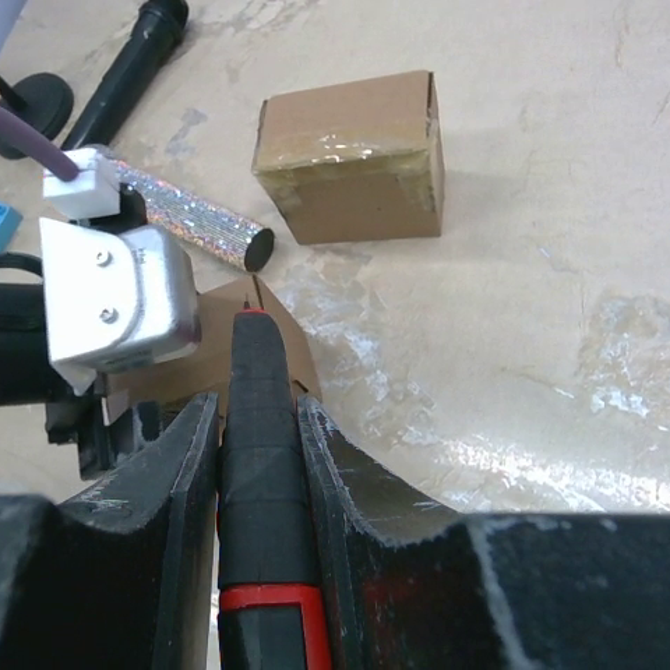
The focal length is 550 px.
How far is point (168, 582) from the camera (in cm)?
7.0
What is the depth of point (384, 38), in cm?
49.4
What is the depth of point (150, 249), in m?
0.181
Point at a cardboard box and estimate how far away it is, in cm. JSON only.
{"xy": [346, 161], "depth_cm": 33.6}
